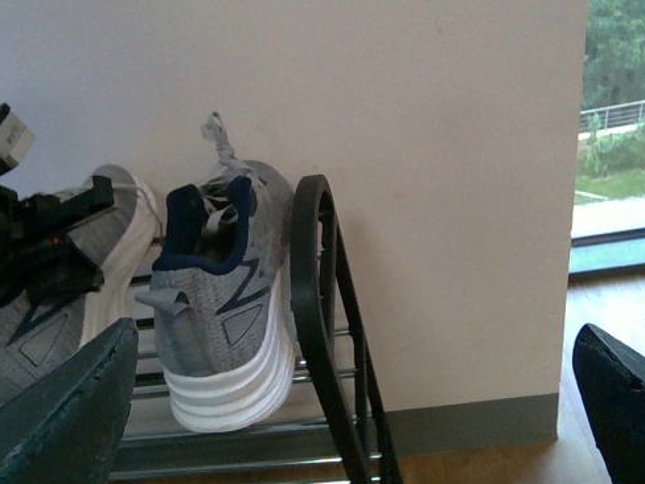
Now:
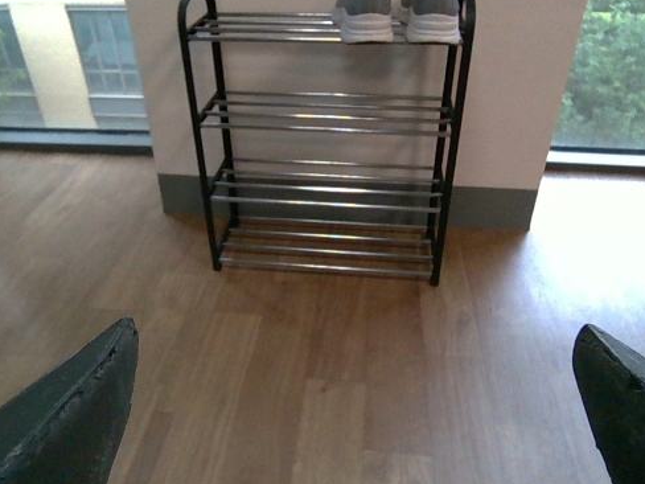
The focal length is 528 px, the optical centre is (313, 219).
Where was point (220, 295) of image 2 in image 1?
hidden
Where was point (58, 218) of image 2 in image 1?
hidden
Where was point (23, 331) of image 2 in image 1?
hidden
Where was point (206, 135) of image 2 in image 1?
hidden
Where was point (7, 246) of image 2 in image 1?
hidden
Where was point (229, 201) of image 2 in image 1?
hidden
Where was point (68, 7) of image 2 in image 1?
hidden
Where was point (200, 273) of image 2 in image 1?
hidden
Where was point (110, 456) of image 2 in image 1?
on the gripper
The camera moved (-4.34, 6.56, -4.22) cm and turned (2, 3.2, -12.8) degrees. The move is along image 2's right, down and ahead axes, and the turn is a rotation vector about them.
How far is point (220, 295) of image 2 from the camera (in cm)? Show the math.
Same point in image 1: hidden, so can't triangulate
Depth ≈ 99.7 cm
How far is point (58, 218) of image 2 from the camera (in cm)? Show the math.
Same point in image 1: hidden, so can't triangulate
Depth ≈ 123.4 cm
